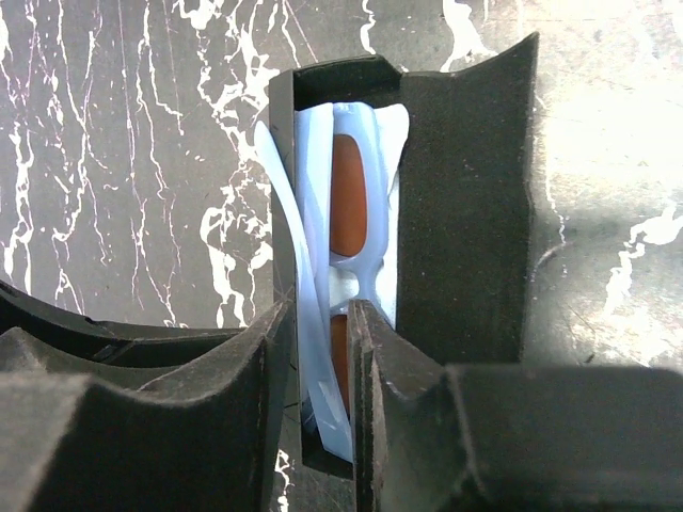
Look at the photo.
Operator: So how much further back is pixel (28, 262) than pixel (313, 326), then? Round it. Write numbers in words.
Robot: six inches
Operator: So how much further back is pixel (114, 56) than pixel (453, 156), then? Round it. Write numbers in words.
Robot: four inches
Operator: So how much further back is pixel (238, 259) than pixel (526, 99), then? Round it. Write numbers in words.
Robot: three inches
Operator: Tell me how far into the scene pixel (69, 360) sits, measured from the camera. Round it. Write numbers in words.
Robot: four inches
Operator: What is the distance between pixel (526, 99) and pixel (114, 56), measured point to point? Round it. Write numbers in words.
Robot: nine inches
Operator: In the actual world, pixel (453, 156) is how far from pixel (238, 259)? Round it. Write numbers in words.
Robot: five inches
